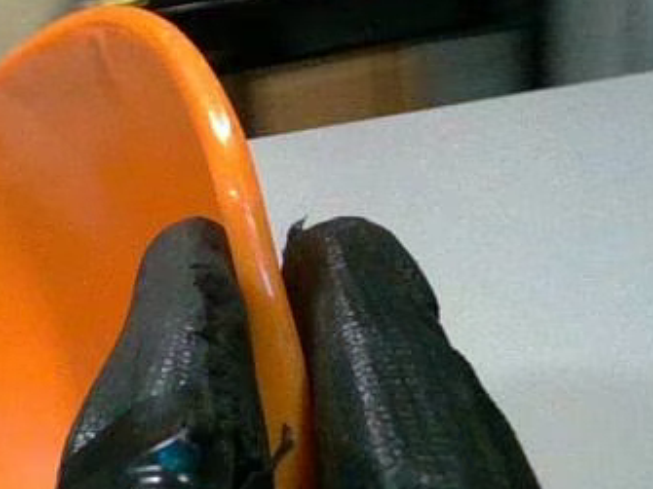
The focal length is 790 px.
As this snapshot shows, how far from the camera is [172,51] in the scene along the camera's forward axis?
0.11 metres

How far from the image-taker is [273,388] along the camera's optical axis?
0.08m

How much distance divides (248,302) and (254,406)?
1.5 centimetres

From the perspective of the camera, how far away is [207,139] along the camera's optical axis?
0.09 meters

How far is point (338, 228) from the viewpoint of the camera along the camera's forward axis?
0.09 m

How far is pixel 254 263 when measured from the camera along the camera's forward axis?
0.08 metres

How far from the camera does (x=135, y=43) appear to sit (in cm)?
12.5

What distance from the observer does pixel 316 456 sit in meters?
0.07

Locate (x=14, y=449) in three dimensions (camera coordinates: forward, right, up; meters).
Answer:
(0.204, -0.082, -0.054)

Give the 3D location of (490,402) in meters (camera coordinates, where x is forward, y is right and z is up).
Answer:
(0.073, 0.014, -0.013)

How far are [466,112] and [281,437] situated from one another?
872mm

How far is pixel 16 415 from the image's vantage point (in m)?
0.20

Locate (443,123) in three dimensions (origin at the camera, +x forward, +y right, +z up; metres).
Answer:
(0.895, 0.124, 0.133)

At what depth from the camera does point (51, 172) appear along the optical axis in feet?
0.56
